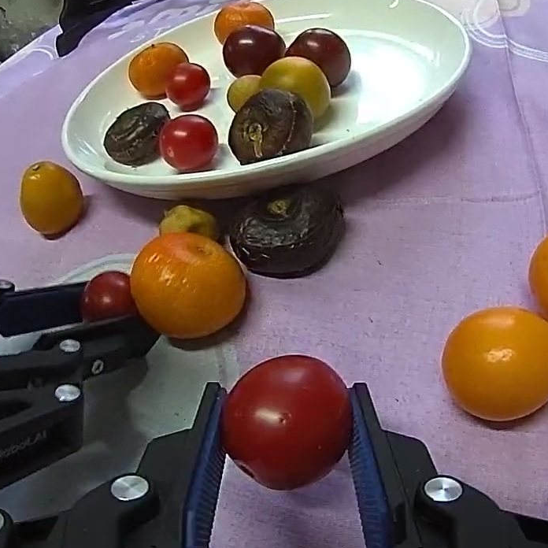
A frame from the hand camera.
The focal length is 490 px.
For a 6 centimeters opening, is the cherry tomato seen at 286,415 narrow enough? yep
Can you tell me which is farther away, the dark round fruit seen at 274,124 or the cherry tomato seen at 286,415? dark round fruit
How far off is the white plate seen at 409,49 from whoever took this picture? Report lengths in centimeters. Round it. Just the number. 29
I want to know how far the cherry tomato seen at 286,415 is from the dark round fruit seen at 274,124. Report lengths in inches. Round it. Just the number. 6
